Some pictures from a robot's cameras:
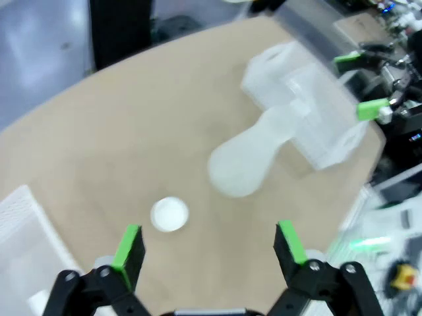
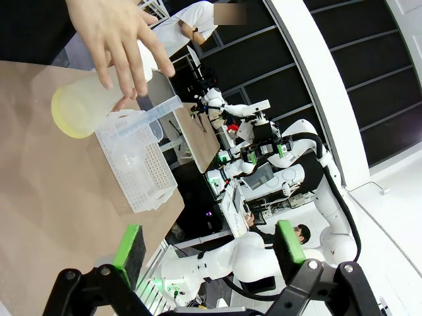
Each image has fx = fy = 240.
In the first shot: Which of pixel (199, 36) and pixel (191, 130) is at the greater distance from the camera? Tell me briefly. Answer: Looks like pixel (199, 36).
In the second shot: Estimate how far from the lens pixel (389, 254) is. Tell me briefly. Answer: About 238.4 cm from the camera.
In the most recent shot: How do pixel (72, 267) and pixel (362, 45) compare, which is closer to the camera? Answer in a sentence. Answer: Pixel (72, 267) is nearer.
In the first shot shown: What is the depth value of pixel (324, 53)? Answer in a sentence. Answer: It's about 241.3 cm away.
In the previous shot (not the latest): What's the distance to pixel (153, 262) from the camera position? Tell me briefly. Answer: Estimated at 33.9 cm.
